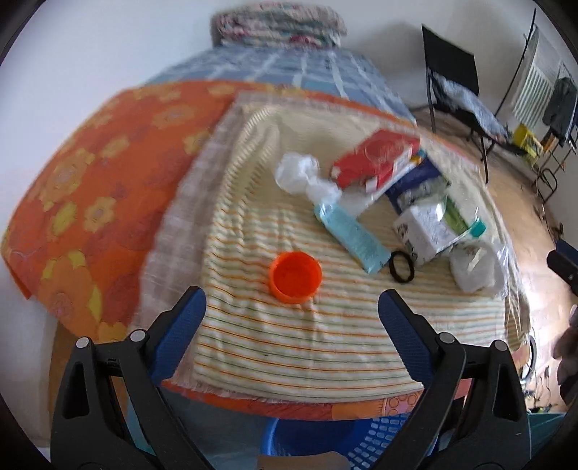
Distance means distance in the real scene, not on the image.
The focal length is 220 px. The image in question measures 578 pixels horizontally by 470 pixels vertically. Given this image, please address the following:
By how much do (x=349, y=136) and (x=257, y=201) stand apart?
0.225 meters

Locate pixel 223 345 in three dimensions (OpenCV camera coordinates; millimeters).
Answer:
(-57, 102, 168)

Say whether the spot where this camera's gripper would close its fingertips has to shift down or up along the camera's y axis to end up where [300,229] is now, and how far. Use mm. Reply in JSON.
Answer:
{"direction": "up", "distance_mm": 33}

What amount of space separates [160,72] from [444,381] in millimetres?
1101

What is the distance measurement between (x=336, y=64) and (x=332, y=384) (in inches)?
46.46

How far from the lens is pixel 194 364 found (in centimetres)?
15.0

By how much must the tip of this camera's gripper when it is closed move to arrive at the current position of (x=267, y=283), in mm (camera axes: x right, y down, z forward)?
(-20, 17, 73)

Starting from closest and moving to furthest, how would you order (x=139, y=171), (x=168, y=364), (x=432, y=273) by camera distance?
1. (x=168, y=364)
2. (x=432, y=273)
3. (x=139, y=171)

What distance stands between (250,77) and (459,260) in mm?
725

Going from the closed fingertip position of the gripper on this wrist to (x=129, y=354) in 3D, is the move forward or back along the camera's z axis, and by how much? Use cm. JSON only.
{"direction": "back", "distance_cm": 7.8}

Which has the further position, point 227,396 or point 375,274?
point 375,274

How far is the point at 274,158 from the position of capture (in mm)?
300

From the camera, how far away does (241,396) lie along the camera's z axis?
149 millimetres

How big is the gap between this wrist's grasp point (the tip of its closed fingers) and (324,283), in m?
0.091

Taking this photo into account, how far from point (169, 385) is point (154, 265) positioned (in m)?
0.122

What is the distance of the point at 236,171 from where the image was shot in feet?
0.892

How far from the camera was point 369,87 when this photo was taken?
69.5cm

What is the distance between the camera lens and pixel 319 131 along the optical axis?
357mm

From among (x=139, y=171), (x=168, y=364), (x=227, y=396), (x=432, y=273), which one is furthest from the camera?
(x=139, y=171)

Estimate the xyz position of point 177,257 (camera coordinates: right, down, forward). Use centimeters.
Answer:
(-11.4, 3.1, 20.6)

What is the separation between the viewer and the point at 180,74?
0.611 meters

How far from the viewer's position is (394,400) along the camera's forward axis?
156 millimetres

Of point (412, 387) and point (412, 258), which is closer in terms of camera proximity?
point (412, 387)

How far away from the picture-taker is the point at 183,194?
0.253 metres

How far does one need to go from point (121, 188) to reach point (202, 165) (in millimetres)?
136

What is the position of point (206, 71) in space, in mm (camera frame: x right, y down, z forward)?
(-307, -572, 626)

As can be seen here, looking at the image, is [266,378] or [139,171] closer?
[266,378]
